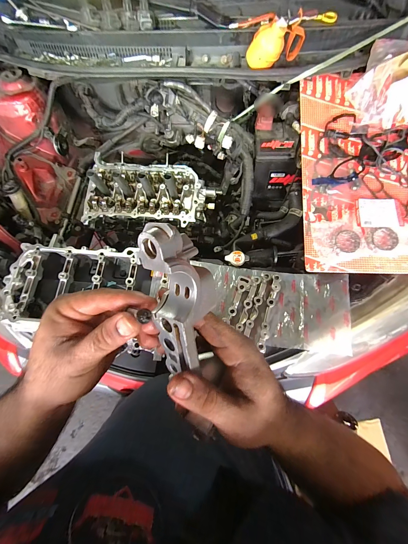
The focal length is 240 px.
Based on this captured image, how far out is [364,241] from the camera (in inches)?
21.71

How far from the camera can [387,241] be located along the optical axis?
54.6cm

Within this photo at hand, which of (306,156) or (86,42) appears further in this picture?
(86,42)

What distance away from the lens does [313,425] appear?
0.747 ft

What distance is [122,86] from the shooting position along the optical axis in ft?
2.972

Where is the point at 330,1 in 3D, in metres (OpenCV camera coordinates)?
(0.328, -0.701, 0.630)

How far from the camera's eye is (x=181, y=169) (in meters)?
0.822

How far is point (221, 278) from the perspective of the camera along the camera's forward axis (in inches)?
24.38

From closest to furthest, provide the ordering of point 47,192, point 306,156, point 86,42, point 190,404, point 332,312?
point 190,404, point 332,312, point 306,156, point 86,42, point 47,192

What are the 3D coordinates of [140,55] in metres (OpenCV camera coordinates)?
(-0.172, -0.590, 0.661)

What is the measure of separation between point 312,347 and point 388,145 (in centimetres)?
52.6

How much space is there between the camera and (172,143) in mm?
1040

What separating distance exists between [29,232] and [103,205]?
0.800ft

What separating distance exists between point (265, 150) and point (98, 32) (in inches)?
21.96

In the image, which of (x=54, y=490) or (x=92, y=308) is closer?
(x=92, y=308)

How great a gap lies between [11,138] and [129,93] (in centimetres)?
45.1

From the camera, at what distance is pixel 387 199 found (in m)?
0.564

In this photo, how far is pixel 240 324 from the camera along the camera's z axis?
0.569m

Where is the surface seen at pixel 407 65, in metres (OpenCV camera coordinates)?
(0.475, -0.483, 0.566)

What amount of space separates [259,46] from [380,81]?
295 millimetres

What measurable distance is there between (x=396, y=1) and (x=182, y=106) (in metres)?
0.622

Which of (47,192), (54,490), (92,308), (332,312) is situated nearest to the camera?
(92,308)

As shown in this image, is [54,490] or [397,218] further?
[397,218]
